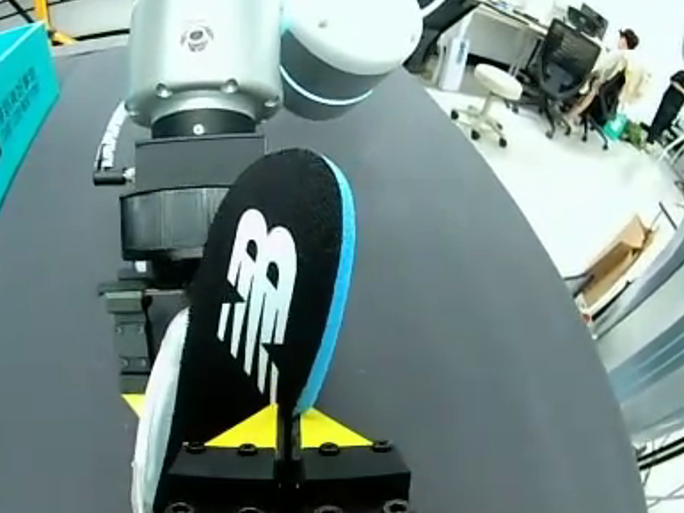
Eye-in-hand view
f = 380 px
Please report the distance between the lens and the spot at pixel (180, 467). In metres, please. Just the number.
0.069
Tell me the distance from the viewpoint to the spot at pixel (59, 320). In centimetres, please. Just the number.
24.4
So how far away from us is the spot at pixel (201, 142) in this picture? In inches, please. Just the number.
6.9
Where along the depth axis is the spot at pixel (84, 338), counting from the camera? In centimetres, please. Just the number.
24.2
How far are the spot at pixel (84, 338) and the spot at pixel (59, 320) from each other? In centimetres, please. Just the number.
3.2
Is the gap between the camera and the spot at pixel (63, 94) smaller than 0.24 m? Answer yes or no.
No
